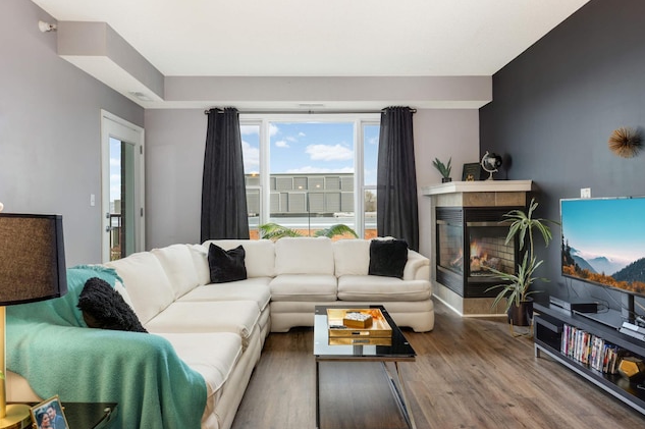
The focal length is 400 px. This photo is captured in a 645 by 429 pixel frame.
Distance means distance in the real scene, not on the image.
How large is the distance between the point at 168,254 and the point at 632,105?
3.56m

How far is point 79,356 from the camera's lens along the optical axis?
4.81 feet

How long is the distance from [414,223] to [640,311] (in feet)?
8.94

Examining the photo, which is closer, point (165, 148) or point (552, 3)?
point (552, 3)

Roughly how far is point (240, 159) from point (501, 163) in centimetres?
316

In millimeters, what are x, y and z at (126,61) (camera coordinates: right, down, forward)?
(-1855, -1449, 3815)

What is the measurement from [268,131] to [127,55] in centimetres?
198

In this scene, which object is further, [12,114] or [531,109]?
[531,109]

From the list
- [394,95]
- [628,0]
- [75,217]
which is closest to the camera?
[628,0]

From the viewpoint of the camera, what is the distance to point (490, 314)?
4223 mm

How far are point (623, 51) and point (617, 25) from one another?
0.65 feet

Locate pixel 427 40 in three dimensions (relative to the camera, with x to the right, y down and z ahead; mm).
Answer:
(993, -1649, 3806)

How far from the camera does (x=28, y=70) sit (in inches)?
119

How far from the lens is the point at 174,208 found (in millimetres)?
5256

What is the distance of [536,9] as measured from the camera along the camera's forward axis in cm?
326

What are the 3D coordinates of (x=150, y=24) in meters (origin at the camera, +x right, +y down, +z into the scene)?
(-1.49, -1.64, 3.49)

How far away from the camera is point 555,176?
3.65 meters

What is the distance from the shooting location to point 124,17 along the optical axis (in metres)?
3.36

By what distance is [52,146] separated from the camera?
10.9 ft

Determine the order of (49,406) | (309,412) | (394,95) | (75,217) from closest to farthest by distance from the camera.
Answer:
(49,406) < (309,412) < (75,217) < (394,95)

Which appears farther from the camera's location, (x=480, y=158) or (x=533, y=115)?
(x=480, y=158)

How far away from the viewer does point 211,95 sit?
4.82 m

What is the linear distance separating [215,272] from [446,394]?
232 cm
